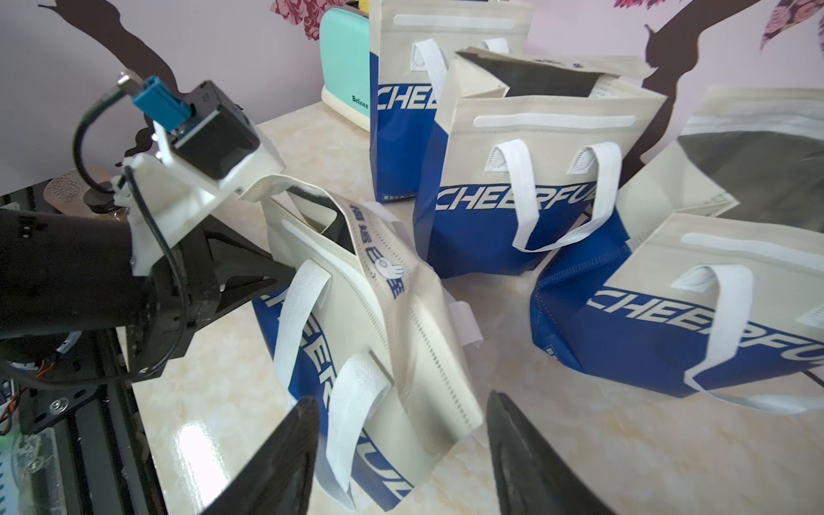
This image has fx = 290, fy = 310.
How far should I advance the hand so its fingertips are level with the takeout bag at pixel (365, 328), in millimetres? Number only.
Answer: 69
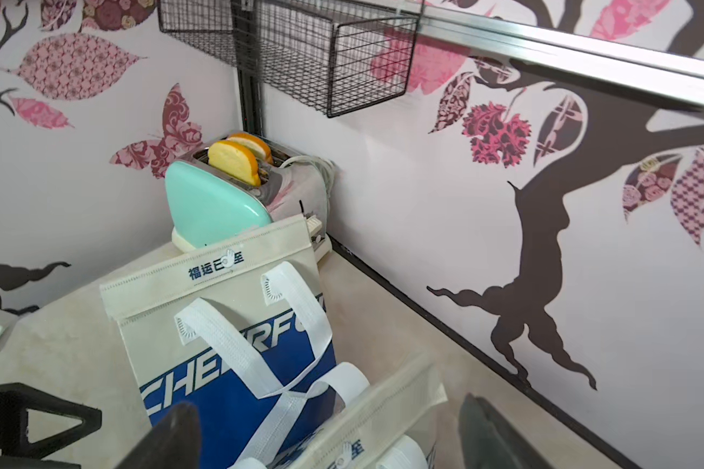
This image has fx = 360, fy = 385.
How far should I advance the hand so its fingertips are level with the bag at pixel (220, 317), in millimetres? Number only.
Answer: 198
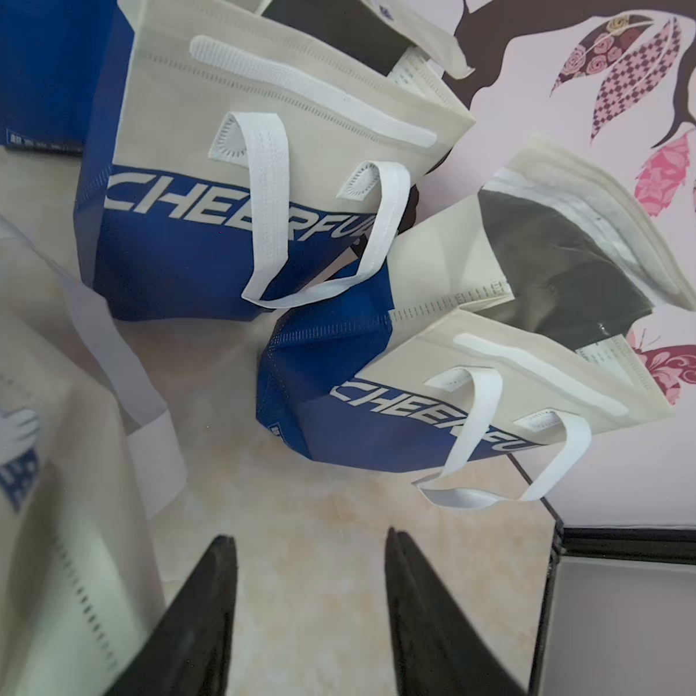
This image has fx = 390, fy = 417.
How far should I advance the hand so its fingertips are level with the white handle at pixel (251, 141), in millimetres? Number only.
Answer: 139
